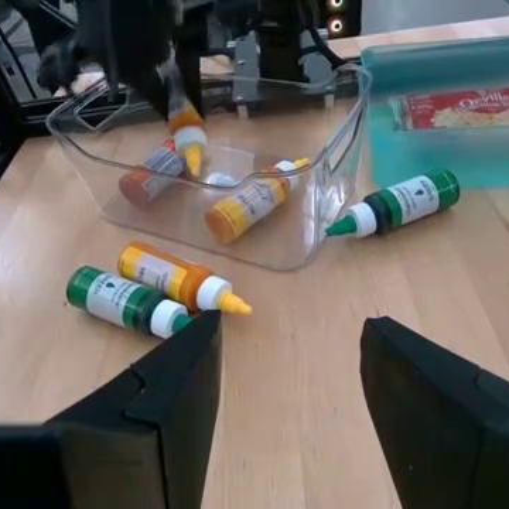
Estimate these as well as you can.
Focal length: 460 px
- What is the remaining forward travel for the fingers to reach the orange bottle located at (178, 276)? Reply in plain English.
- The axial distance from the jaws to the orange bottle located at (178, 276) is 8.7in.
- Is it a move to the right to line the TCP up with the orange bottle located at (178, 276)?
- No.
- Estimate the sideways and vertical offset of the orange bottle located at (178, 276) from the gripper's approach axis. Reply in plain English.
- To center the orange bottle located at (178, 276) on the tool axis, the gripper moves 2.6in left and 3.2in down.
